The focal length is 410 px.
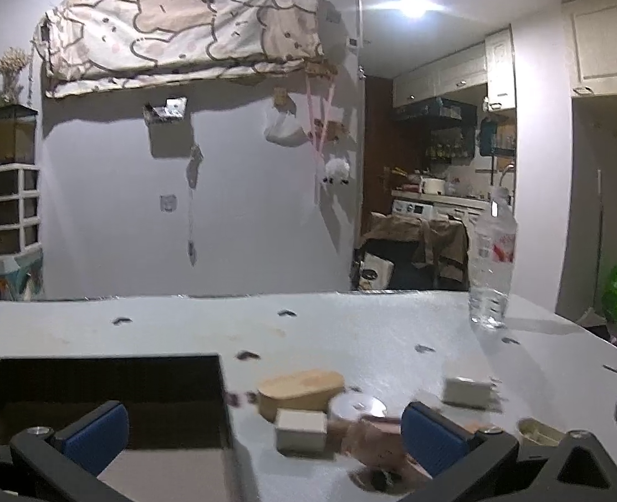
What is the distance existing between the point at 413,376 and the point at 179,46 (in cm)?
125.6

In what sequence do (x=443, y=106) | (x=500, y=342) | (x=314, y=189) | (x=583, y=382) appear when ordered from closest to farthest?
(x=583, y=382) → (x=500, y=342) → (x=314, y=189) → (x=443, y=106)

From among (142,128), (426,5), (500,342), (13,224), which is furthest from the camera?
(426,5)

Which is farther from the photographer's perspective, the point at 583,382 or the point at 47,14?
the point at 47,14

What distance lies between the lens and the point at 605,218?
166.8 cm

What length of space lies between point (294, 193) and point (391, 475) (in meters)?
1.223

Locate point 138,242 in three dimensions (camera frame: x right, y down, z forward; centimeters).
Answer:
(-57.6, -3.8, 133.5)

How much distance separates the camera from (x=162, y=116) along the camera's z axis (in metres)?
1.255

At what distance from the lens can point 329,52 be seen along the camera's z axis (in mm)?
1370

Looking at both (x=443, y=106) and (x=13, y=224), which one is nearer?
(x=13, y=224)

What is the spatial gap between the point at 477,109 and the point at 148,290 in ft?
9.333

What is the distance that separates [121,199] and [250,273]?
1.710 feet

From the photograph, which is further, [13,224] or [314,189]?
[314,189]

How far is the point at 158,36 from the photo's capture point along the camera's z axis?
3.940 ft

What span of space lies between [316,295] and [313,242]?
0.739 meters

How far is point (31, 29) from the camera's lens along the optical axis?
1088 mm

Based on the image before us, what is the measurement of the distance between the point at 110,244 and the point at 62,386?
1135 mm

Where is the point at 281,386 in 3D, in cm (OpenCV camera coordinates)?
(-2.3, 12.2, 36.1)

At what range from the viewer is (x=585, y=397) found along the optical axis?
1.275 feet

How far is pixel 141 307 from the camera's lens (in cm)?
62.9

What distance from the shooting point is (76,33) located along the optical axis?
44.17 inches

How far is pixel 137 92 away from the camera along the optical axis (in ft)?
4.082

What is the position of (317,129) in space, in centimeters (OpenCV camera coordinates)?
(3.7, -42.2, 140.2)
